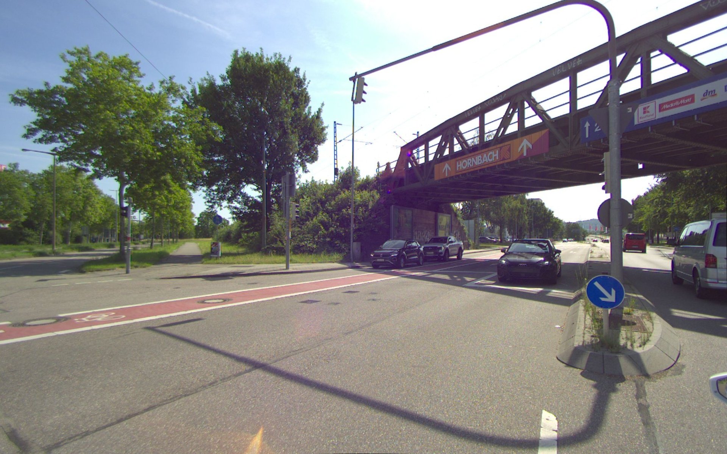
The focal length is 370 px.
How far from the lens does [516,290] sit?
9837 mm

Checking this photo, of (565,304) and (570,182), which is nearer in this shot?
(565,304)

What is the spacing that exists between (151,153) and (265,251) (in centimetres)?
891

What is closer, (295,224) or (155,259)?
(155,259)

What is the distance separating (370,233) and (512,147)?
38.7 ft

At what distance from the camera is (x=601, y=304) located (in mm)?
4786

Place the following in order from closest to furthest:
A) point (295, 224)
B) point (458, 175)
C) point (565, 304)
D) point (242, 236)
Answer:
point (565, 304)
point (458, 175)
point (295, 224)
point (242, 236)

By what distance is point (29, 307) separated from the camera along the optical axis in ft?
27.0

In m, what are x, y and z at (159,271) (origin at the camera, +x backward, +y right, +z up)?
(-16.63, -9.21, -1.77)

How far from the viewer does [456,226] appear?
44562 millimetres

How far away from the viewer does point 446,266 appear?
17650 mm

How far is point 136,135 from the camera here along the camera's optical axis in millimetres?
20380

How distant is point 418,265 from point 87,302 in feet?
44.6

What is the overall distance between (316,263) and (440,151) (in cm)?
1187

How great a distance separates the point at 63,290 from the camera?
10896mm

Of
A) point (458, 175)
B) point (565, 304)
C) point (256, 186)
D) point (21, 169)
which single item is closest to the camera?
point (565, 304)

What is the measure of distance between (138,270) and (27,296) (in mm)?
7551

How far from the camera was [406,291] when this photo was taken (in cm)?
975

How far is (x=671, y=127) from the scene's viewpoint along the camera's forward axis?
45.3 ft

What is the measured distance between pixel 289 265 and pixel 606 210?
1399 cm

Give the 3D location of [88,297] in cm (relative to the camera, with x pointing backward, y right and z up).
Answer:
(-946, -705, -165)

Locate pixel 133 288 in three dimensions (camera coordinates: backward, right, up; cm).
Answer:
(-1099, -687, -167)

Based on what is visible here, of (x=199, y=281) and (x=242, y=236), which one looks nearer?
(x=199, y=281)
